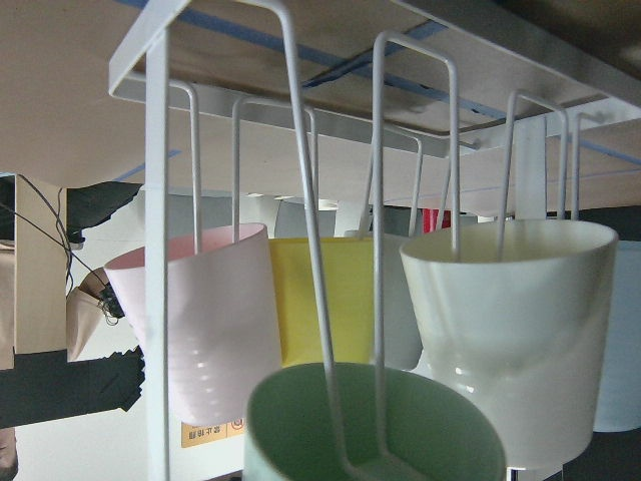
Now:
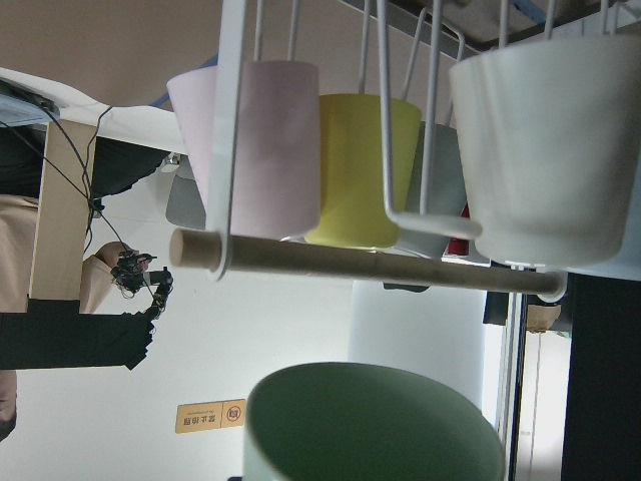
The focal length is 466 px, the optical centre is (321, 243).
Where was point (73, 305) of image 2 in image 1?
[60, 354]
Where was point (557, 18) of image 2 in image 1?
[516, 113]
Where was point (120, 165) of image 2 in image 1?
[96, 198]
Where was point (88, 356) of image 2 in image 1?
[81, 404]
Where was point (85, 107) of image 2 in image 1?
hidden
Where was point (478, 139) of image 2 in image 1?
[434, 333]
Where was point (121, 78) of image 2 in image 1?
[74, 168]
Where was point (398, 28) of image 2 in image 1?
[350, 138]
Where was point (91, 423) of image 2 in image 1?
[96, 448]
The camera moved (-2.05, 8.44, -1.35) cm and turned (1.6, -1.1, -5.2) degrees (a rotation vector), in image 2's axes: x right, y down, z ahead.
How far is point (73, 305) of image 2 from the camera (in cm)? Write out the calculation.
In image 1: (60, 354)
Lens distortion: small
With the camera's turn undone = (60, 354) rotated by (-1.6, 1.1, 5.2) degrees = (61, 343)
Shift in y = 343 - 305 = 38 px
Pixels from centre = 343 - 243 = 100 px
Depth = (focal length × move down - pixels from centre × move ahead) / shift = (466 × 8.44 - 100 × (-1.35)) / 38 = (3933.04 - (-135)) / 38 = 4068.04 / 38 = 107.1 cm
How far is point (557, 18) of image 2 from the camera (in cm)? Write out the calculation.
In image 1: (516, 113)
Lens distortion: small
With the camera's turn undone = (516, 113) rotated by (-1.6, 1.1, 5.2) degrees = (536, 144)
Shift in y = 144 - 18 = 126 px
Pixels from centre = 144 - 243 = -99 px
Depth = (focal length × move down - pixels from centre × move ahead) / shift = (466 × 8.44 - (-99) × (-1.35)) / 126 = (3933.04 - 133.65) / 126 = 3799.39 / 126 = 30.2 cm
